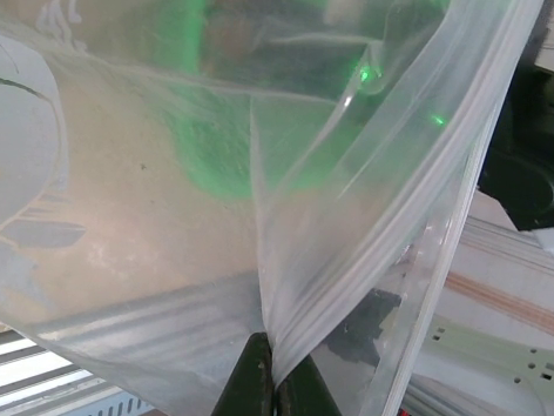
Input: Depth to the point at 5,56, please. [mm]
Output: 295 mm
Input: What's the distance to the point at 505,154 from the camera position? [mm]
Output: 246 mm
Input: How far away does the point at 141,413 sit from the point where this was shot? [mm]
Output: 488 mm
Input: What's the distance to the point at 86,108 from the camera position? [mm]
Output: 336 mm
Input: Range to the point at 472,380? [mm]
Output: 463 mm
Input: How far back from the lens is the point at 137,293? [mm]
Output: 378 mm
